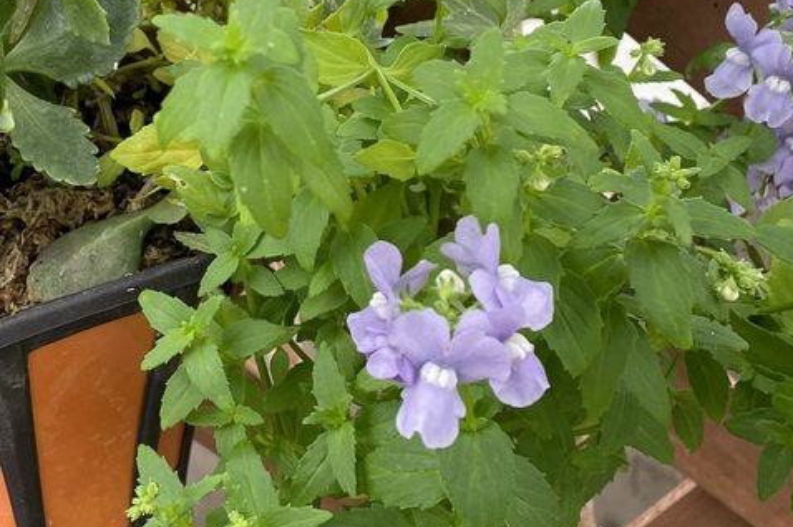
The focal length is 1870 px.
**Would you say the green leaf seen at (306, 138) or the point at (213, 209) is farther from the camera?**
The point at (213, 209) lies farther out.

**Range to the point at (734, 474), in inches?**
Looks like 37 in.

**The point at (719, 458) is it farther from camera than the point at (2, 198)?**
yes

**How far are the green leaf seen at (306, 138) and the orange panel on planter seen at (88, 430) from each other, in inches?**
About 8 in, straight-line.

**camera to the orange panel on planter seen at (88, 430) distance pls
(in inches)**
26 in, roughly.

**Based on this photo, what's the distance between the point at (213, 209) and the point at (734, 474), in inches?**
That's roughly 16 in.

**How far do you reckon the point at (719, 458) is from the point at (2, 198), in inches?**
Approximately 16 in.

